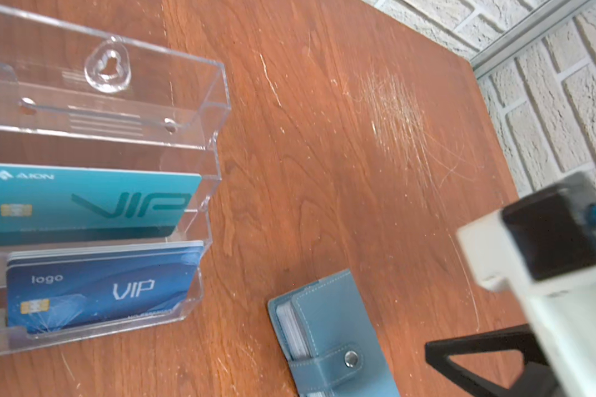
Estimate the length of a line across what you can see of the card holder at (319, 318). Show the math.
Actual size ≈ 6.9 cm
Edge pixels: (295, 384), (381, 350)
Apparent size = √((381 − 295)² + (384 − 350)²) = 92 px
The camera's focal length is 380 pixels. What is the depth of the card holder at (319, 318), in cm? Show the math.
Depth = focal length × actual size ÷ apparent size = 380 × 6.9 ÷ 92 = 28.5 cm
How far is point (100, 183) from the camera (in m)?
0.163
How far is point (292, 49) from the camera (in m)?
0.395
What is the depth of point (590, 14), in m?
0.592
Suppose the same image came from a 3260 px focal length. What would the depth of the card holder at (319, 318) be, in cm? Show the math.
Depth = focal length × actual size ÷ apparent size = 3260 × 6.9 ÷ 92 = 244.5 cm
